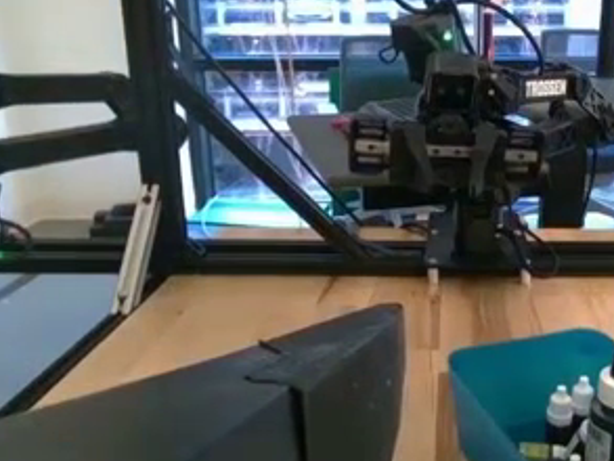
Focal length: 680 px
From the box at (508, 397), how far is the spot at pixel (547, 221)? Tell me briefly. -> My estimate is 53.8 cm.
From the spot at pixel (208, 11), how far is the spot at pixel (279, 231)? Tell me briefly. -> My estimate is 274.7 cm.
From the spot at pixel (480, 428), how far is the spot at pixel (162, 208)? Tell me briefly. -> My estimate is 50.9 cm.
